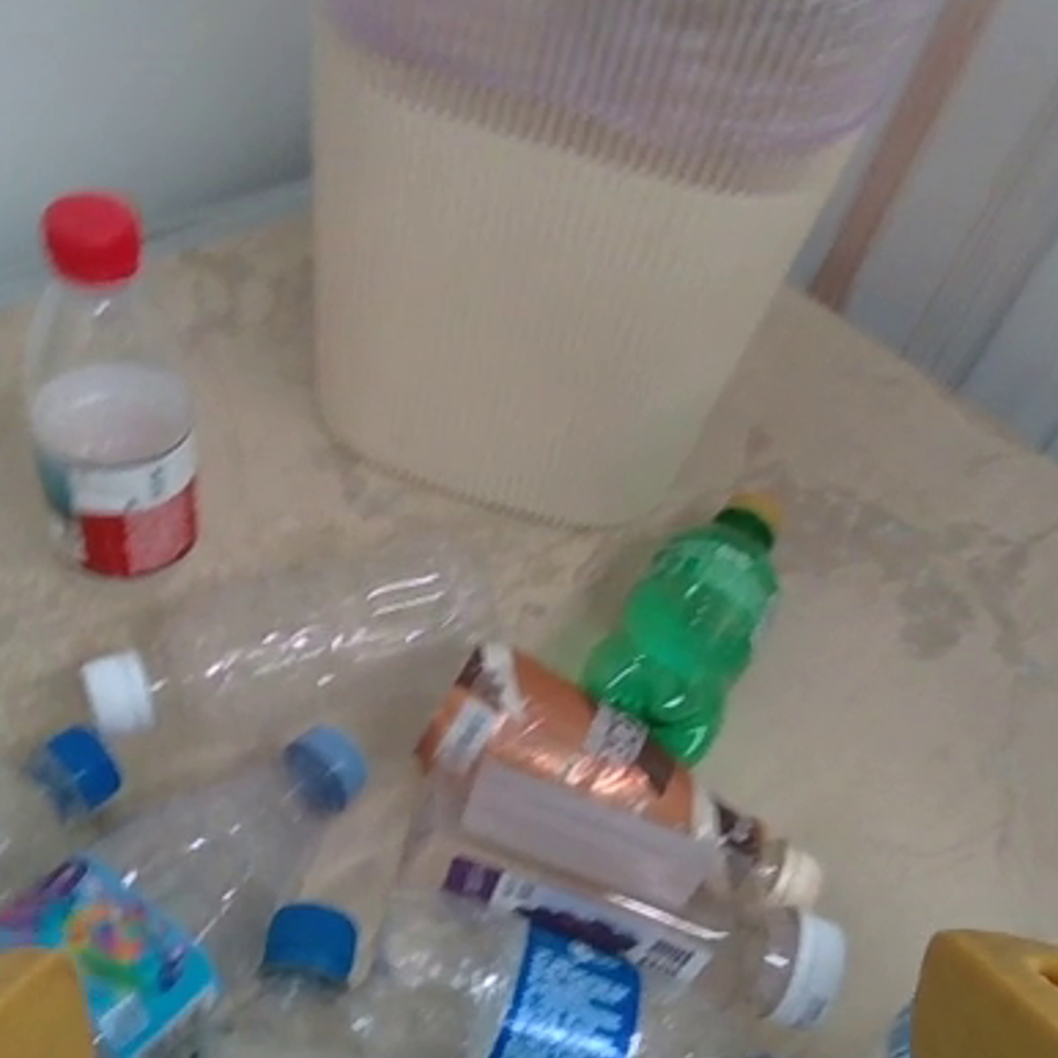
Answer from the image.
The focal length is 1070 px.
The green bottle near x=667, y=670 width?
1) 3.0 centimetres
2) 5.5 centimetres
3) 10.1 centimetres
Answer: 2)
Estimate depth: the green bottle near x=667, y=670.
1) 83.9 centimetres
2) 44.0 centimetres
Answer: 2)
